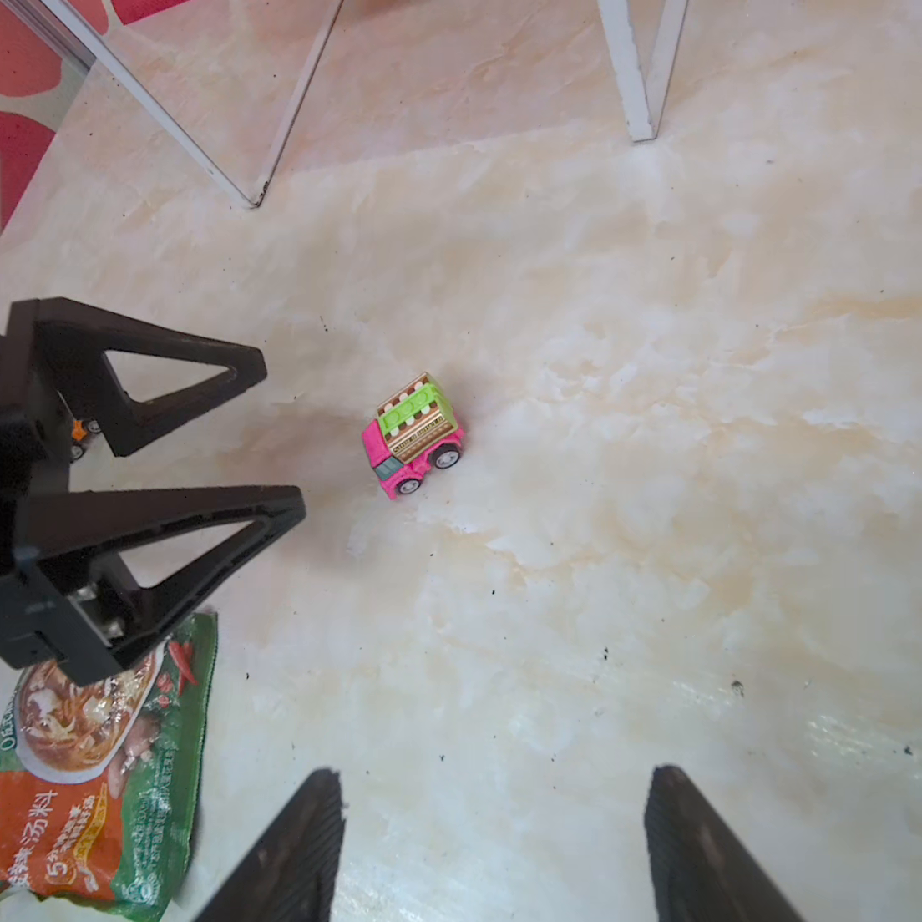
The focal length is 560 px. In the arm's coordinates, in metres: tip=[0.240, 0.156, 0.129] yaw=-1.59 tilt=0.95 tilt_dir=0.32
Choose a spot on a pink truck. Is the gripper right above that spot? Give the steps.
Pink truck: at (414, 433)
Spot straight below the gripper: (628, 762)
Gap right in the image ≈ -0.072 m
Gap up in the image ≈ 0.120 m
Image right, in the arm's axes = (cos(yaw), sin(yaw)) = (cos(-1.59), sin(-1.59)) = (-0.019, -1.000)
Image up, in the arm's axes = (-sin(yaw), cos(yaw)) = (1.000, -0.019)
Move = gap right × image right + gap up × image up = -0.072 × (-0.019, -1.000) + 0.120 × (1.000, -0.019) = (0.121, 0.070) m
Goal = tip + move = (0.240, 0.156) + (0.121, 0.070) = (0.361, 0.226) m
Length of the move = √(0.121² + 0.070²) = 0.140 m
Lined up (within 0.02 m)? 0.140 ≥ 0.02, so no
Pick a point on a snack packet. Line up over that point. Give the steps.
Snack packet: at (91, 781)
Spot straight below the gripper: (628, 762)
Gap right in the image ≈ -0.259 m
Gap up in the image ≈ -0.011 m
Image right, in the arm's axes = (cos(yaw), sin(yaw)) = (cos(-1.59), sin(-1.59)) = (-0.019, -1.000)
Image up, in the arm's axes = (-sin(yaw), cos(yaw)) = (1.000, -0.019)
Move = gap right × image right + gap up × image up = -0.259 × (-0.019, -1.000) + (-0.011) × (1.000, -0.019) = (-0.006, 0.259) m
Goal = tip + move = (0.240, 0.156) + (-0.006, 0.259) = (0.234, 0.415) m
Length of the move = √((-0.006)² + 0.259²) = 0.259 m
Lined up to begin with (within 0.02 m)? 0.259 ≥ 0.02, so no
